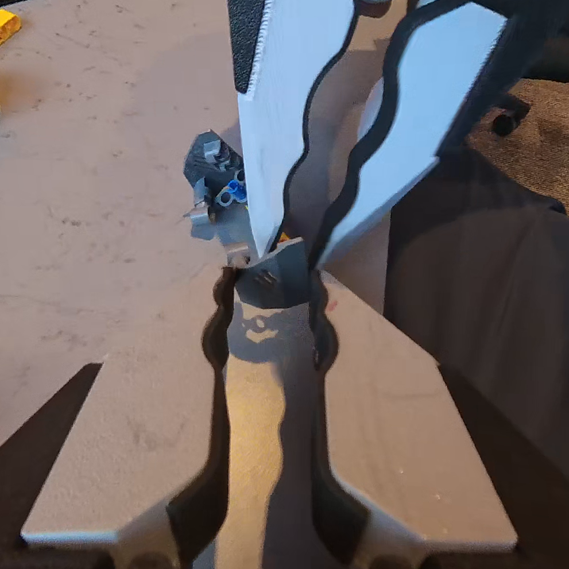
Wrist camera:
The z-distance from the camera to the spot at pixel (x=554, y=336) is 0.297 m.
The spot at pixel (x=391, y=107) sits 0.152 m from the camera.
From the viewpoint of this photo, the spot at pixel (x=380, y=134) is 0.157 m away.
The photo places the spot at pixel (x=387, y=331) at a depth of 0.104 m.
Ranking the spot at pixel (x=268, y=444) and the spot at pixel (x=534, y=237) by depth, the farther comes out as the spot at pixel (x=534, y=237).
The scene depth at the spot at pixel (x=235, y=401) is 0.168 m.
